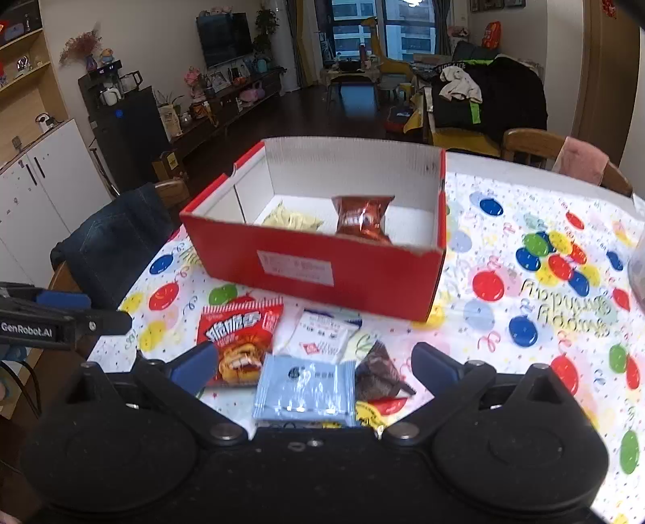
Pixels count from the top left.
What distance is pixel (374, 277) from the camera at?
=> 0.9 ft
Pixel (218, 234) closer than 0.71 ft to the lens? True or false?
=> False
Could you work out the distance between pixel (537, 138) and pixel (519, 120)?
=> 3.9 ft
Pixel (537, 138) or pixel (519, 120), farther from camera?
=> Pixel (519, 120)
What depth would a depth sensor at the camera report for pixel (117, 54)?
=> 5.2 ft
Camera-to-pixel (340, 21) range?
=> 11.5 ft
